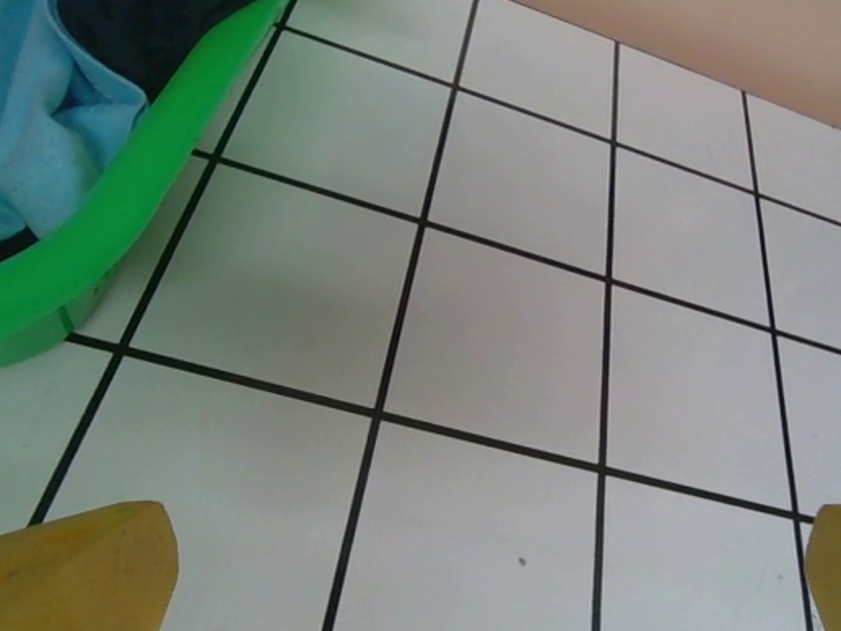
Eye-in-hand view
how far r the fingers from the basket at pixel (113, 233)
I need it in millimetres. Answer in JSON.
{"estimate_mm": 127}
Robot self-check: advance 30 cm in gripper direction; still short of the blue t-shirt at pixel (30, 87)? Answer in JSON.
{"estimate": false}
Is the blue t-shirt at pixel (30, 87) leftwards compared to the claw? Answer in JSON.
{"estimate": true}
